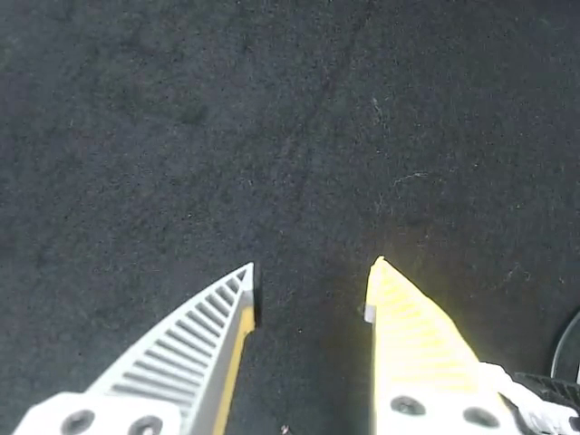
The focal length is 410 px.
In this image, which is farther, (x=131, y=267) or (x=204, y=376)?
(x=131, y=267)

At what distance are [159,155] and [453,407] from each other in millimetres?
173

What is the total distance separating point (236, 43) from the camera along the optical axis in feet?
0.752

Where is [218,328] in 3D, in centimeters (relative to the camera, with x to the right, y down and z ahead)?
(-1.5, 2.9, 10.2)

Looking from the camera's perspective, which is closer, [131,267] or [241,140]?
[131,267]

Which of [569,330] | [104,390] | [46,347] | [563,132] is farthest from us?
[563,132]

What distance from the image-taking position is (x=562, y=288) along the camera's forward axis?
21.1cm

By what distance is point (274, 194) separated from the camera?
0.207m

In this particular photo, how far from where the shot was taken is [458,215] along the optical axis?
0.216 m

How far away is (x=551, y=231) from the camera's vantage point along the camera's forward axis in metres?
0.220

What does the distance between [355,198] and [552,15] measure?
0.617 feet

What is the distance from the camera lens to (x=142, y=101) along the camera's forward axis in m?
0.213

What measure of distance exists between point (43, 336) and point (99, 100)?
11.6cm

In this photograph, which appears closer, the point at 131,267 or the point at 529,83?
the point at 131,267

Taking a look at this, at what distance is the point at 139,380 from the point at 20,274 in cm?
13.2

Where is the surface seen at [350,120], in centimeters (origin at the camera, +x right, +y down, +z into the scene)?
(3.8, -5.0, 22.4)

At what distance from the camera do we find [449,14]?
252mm

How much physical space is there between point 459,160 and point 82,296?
0.201 m

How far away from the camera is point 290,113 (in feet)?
0.724

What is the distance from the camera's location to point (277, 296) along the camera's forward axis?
193mm

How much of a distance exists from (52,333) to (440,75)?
0.239 meters

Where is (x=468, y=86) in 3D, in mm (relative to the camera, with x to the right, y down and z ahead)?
(109, -73, 239)

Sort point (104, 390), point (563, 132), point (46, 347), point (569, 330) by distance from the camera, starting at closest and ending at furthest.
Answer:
point (104, 390) → point (46, 347) → point (569, 330) → point (563, 132)
